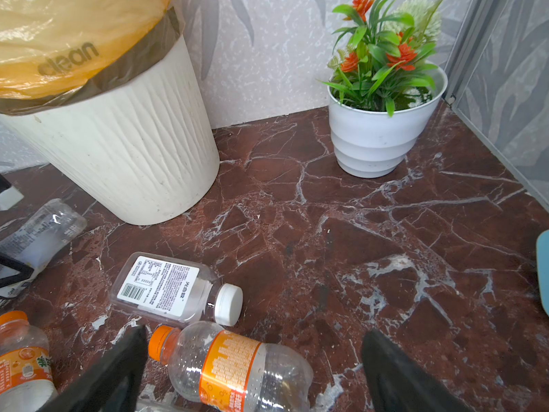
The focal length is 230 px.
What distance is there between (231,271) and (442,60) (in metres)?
0.52

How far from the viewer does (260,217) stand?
13.72 inches

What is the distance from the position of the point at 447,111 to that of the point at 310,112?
231 mm

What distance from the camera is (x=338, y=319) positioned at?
25.9 cm

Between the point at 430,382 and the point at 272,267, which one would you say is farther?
the point at 272,267

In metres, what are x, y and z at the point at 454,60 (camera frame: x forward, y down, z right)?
(0.456, -0.245, 0.319)

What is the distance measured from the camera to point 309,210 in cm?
34.5

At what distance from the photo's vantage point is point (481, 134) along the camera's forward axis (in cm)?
45.8

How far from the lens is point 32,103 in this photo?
188mm

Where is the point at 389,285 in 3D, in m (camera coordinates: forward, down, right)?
(0.273, 0.083, 0.126)

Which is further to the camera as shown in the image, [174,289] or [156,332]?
[174,289]

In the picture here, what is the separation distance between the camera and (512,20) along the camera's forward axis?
0.38 m

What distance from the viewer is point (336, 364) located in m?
0.23

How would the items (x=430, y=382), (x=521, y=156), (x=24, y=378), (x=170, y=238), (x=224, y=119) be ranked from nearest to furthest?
(x=430, y=382)
(x=24, y=378)
(x=170, y=238)
(x=521, y=156)
(x=224, y=119)

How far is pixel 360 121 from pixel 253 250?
0.655 ft

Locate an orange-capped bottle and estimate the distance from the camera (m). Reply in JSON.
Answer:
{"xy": [236, 364], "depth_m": 0.191}

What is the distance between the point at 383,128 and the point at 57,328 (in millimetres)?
479

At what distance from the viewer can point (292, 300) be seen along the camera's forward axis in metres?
0.28
